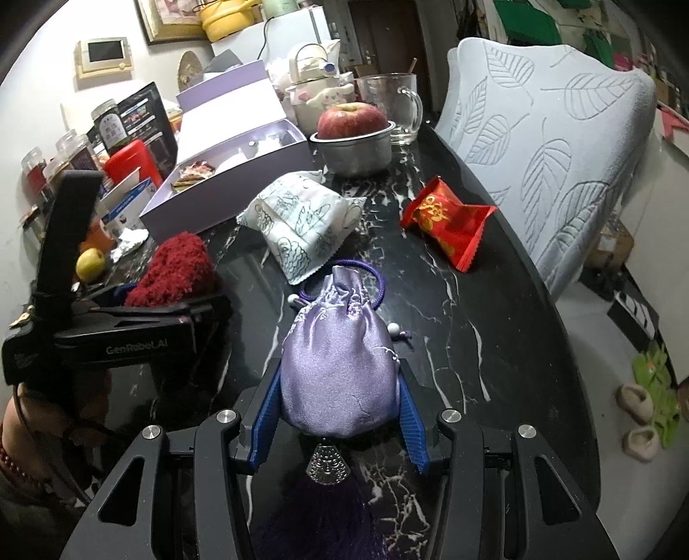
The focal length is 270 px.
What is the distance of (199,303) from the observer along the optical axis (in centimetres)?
15.5

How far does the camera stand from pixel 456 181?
24.9cm

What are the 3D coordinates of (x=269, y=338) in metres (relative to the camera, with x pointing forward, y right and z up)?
(0.165, -0.044, -0.029)

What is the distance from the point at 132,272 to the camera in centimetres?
27.8

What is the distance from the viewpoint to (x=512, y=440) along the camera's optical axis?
0.06 m

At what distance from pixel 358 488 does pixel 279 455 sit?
0.141 feet

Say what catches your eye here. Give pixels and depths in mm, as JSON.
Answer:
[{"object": "red snack bag", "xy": [448, 220], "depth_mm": 165}, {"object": "purple box", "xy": [228, 190], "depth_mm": 265}, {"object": "lilac satin pouch", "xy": [340, 371], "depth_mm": 97}, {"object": "black marble table", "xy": [495, 328], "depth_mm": 136}]

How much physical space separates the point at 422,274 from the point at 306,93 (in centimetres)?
40.5

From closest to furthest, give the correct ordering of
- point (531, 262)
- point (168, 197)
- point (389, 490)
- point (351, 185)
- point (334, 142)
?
point (389, 490) → point (531, 262) → point (334, 142) → point (351, 185) → point (168, 197)

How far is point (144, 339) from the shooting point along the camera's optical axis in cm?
10.5

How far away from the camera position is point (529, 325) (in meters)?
0.13

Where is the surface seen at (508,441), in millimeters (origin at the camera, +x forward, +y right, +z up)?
(63, 55, -47)

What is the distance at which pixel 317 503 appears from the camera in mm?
95

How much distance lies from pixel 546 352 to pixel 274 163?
298 millimetres

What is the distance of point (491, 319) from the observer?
14.0 cm

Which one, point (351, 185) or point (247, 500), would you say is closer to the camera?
point (247, 500)

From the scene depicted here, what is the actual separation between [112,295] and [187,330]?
104mm

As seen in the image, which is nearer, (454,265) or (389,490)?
(389,490)
